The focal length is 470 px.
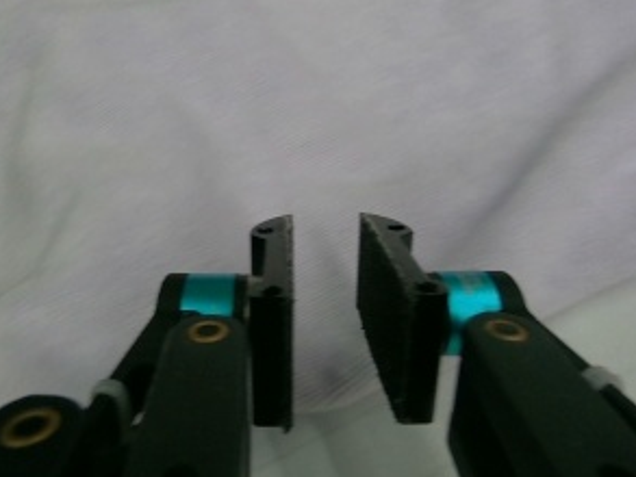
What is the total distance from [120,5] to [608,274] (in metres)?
0.234

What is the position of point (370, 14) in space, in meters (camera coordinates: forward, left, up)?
(0.193, -0.021, 0.091)

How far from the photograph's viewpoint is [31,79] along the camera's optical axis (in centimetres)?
20.8

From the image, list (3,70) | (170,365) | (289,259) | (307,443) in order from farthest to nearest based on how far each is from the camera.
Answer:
(3,70), (307,443), (289,259), (170,365)

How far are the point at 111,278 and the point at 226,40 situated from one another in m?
0.113

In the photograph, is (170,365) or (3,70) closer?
(170,365)

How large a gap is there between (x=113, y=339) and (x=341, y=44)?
137 mm

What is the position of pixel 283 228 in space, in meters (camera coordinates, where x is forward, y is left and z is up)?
(0.099, 0.007, 0.002)

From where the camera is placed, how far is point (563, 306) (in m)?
0.129

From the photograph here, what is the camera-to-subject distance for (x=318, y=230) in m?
0.149

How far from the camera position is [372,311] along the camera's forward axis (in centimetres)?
9.8

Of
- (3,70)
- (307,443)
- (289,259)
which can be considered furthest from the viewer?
(3,70)

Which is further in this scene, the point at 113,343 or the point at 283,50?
the point at 283,50

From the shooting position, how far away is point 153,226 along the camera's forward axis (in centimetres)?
15.8

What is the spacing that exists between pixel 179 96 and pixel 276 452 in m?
0.138

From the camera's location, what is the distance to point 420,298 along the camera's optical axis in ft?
0.249

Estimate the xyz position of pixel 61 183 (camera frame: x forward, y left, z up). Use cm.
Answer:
(17.4, 9.9, 2.1)

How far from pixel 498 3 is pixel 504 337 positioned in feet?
0.535

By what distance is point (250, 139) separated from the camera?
170 millimetres

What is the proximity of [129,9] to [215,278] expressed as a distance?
19.7 cm

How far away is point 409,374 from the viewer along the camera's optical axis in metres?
0.079

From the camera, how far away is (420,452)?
0.382 ft

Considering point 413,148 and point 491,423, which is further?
point 413,148
